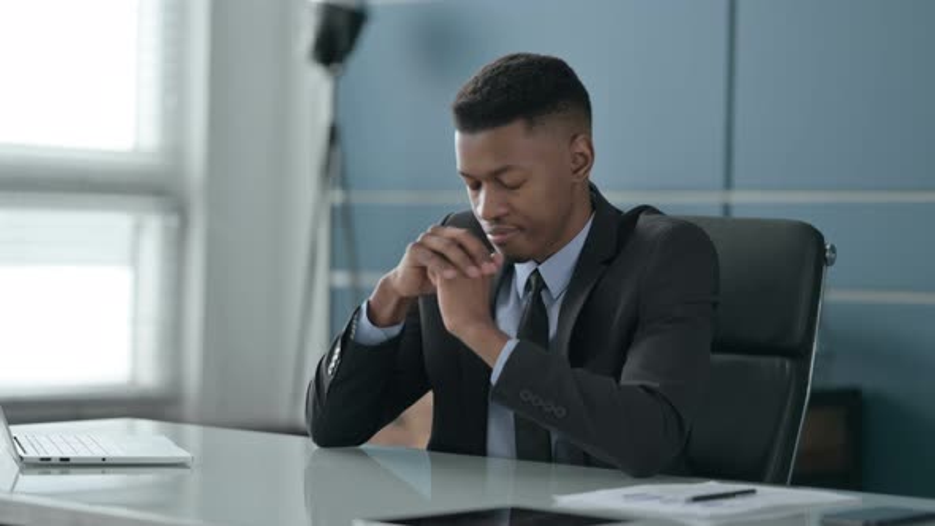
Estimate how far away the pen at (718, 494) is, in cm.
222.0
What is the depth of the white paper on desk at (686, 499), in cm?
222.4
